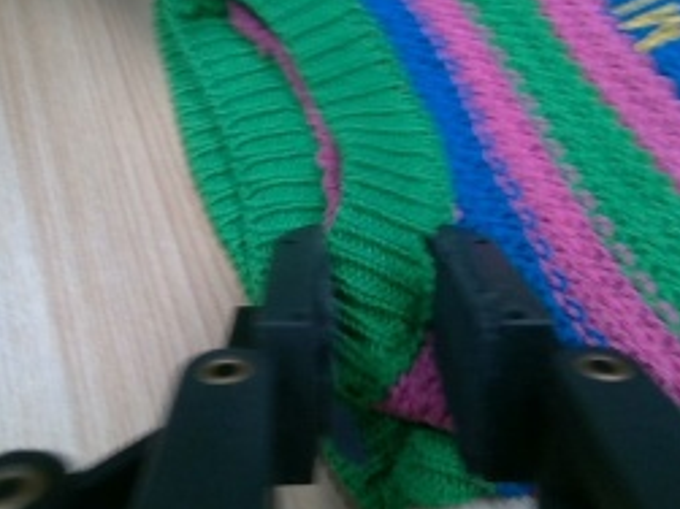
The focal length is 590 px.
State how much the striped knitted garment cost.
Can't tell from the photo.
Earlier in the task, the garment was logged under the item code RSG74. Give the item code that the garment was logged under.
RSG74
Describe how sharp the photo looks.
The photo is rather soft and low in resolution, with the gripper looking blurry.
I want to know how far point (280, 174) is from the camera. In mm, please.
109
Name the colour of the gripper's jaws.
The gripper's jaws are black.
